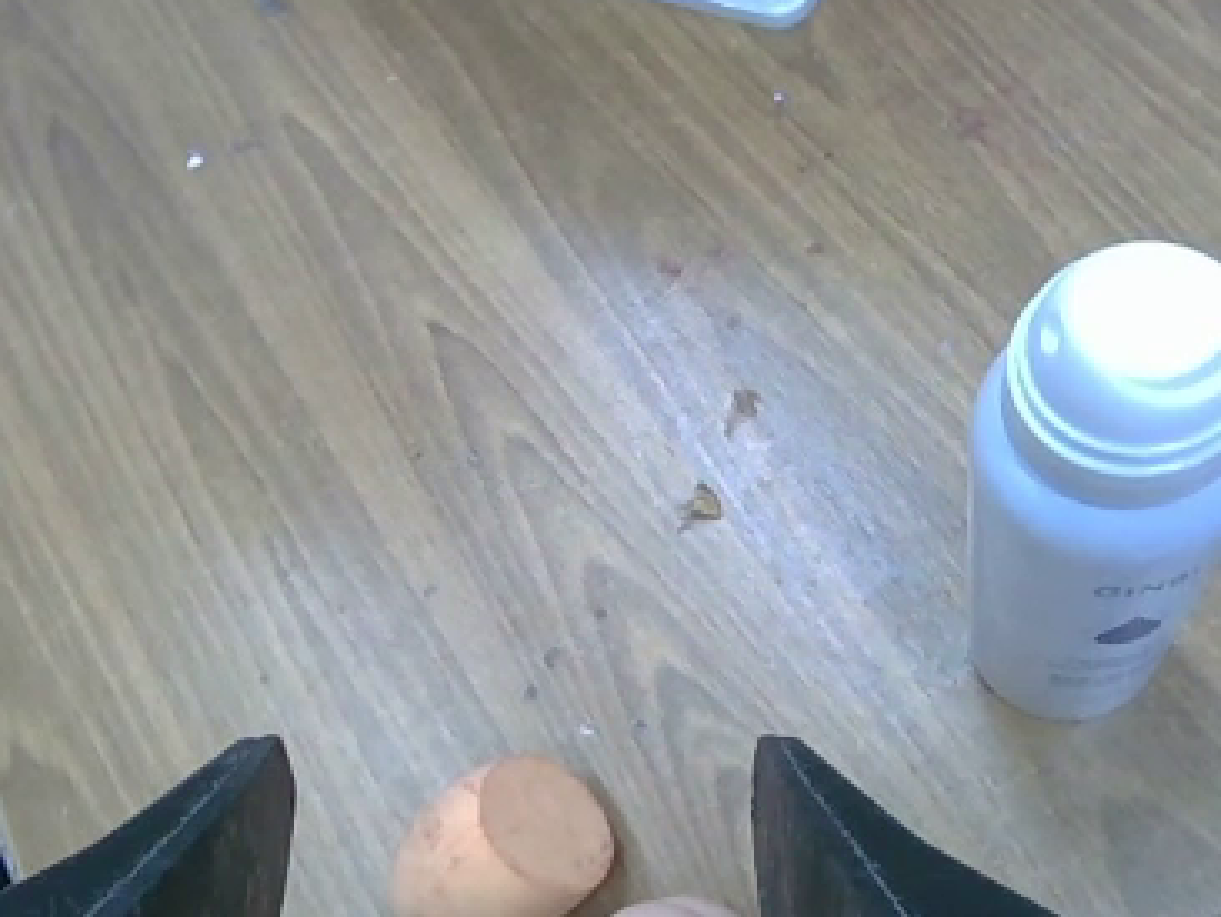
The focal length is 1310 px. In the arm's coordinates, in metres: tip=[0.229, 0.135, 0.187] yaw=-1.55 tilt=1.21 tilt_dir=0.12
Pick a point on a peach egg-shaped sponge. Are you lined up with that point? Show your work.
Peach egg-shaped sponge: pixel (505, 855)
Going straight down, the gripper lands at: (723, 898)
Error right in the picture ≈ -0.047 m
Error up in the picture ≈ 0.010 m
Picture right, in the arm's axes = (cos(yaw), sin(yaw)) = (cos(-1.55), sin(-1.55)) = (0.021, -1.000)
Picture up, in the arm's axes = (-sin(yaw), cos(yaw)) = (1.000, 0.021)
Move = error right × picture right + error up × picture up = -0.047 × (0.021, -1.000) + 0.010 × (1.000, 0.021) = (0.009, 0.047) m
Goal = tip + move = (0.229, 0.135) + (0.009, 0.047) = (0.238, 0.182) m
Distance to move = √(0.009² + 0.047²) = 0.048 m
Lined up (within 0.02 m)? 0.048 ≥ 0.02, so no
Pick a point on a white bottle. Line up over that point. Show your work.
White bottle: pixel (1119, 458)
Going straight down, the gripper lands at: (723, 898)
Error right in the picture ≈ 0.074 m
Error up in the picture ≈ 0.042 m
Picture right, in the arm's axes = (cos(yaw), sin(yaw)) = (cos(-1.55), sin(-1.55)) = (0.021, -1.000)
Picture up, in the arm's axes = (-sin(yaw), cos(yaw)) = (1.000, 0.021)
Move = error right × picture right + error up × picture up = 0.074 × (0.021, -1.000) + 0.042 × (1.000, 0.021) = (0.044, -0.073) m
Goal = tip + move = (0.229, 0.135) + (0.044, -0.073) = (0.273, 0.062) m
Distance to move = √(0.044² + (-0.073)²) = 0.085 m
Lined up before moving (within 0.02 m)? 0.085 ≥ 0.02, so no
